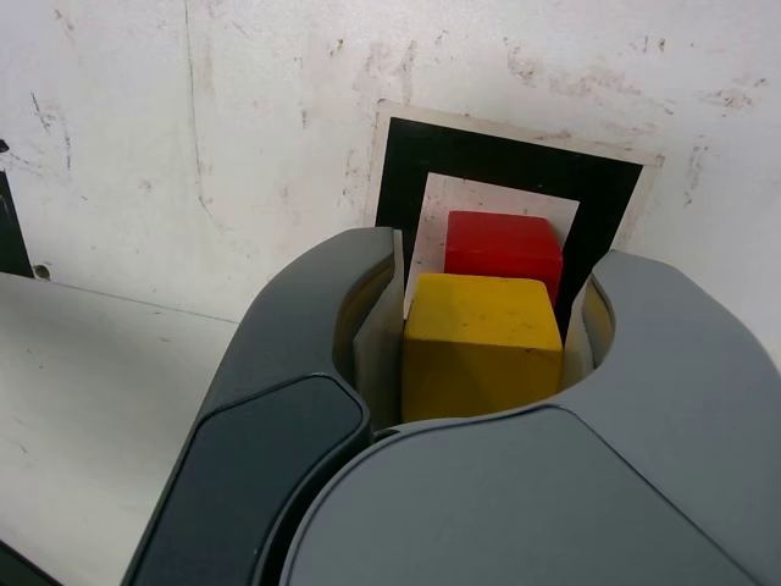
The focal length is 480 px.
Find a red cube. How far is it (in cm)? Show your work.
Position in the image: (489, 244)
Endpoints: (446, 240), (561, 263)
Span in pixels = sqrt((561 - 446)^2 + (263 - 240)^2) = 117 px
Physical span: about 4.0 cm
Distance = focal length * physical span / span in pixels = 480 * 4.0 / 117 = 16.4 cm
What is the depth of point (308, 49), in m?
0.174
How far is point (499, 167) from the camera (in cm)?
18.6
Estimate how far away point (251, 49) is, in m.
0.177
